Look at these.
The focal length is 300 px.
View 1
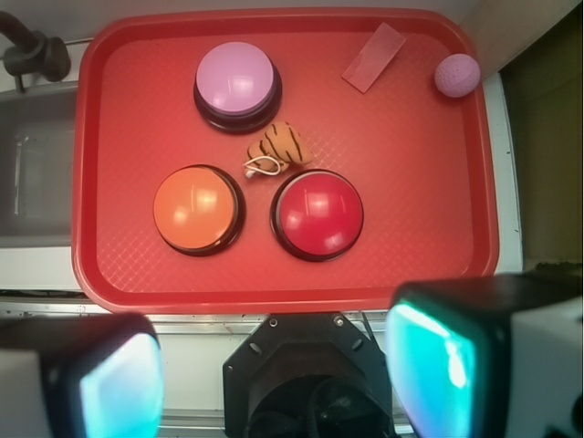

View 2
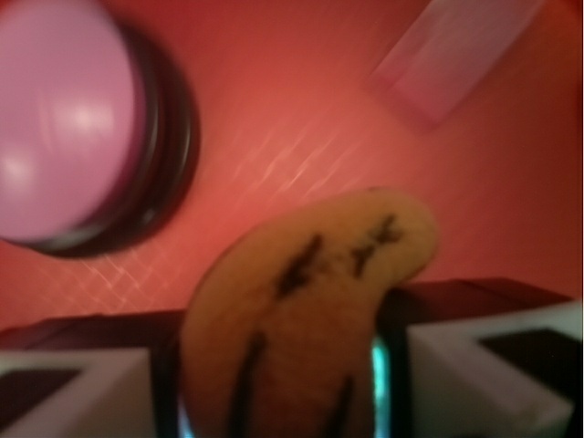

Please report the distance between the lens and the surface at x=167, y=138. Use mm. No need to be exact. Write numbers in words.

Ninety-seven millimetres

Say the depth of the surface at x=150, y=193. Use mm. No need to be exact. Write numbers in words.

Ninety-nine millimetres

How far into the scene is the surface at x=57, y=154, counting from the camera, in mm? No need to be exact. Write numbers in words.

Eighty-three millimetres

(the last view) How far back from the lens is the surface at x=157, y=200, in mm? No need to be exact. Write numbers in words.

One hundred three millimetres

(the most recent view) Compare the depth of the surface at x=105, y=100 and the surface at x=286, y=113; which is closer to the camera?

The surface at x=105, y=100

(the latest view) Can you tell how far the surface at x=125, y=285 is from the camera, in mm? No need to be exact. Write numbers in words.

One hundred fifteen millimetres

